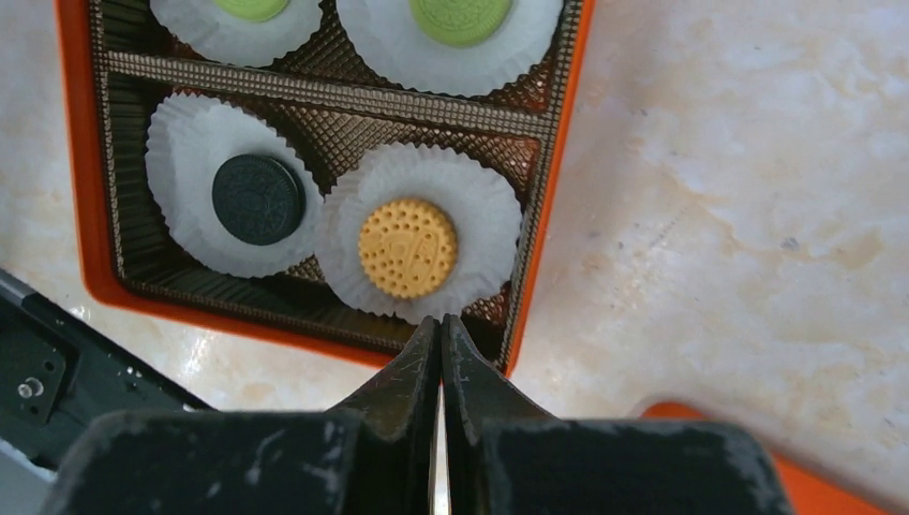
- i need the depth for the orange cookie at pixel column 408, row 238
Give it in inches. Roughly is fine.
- 8 in
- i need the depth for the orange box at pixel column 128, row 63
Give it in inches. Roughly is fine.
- 8 in
